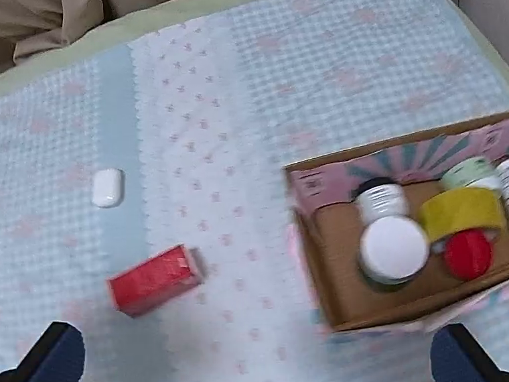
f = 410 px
1. in this photo, which way does the red block @ column 163, row 277 have to slide to end up at the yellow tape roll: right or left?
Right
2. Does the red block @ column 163, row 277 measure over 2.6 centimetres across?
Yes
3. Moving the box @ column 323, row 183 toward the red block @ column 163, row 277: is that a move to the left or to the right in this view?
Left
4. The red block @ column 163, row 277 remains still. In the picture, must the box @ column 323, row 183 travel down or up to get to it?
Down
5. With respect to the picture, does the yellow tape roll head down or up to reach the red block @ column 163, row 277?
Down
